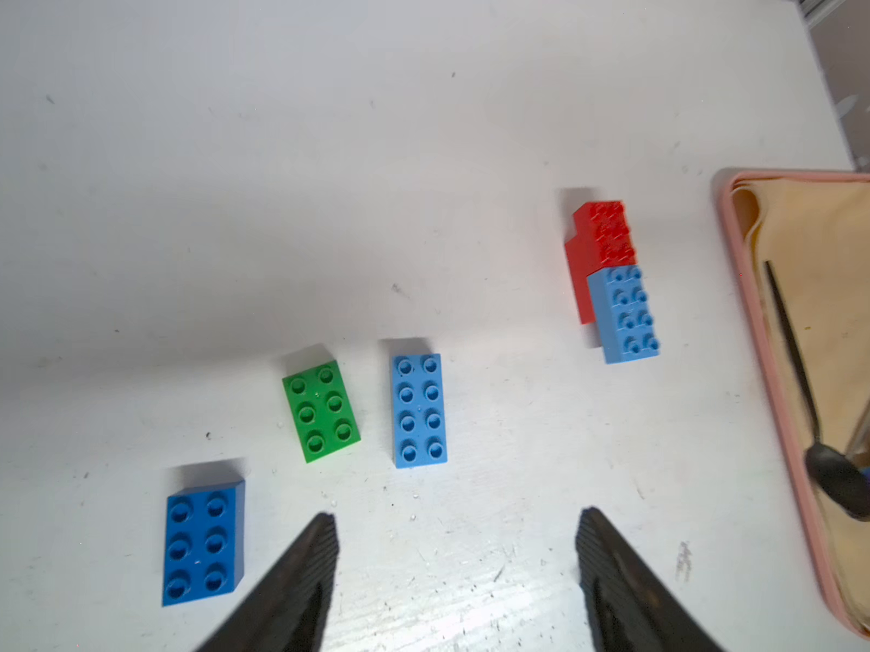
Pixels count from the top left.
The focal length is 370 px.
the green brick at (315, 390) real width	0.031 m
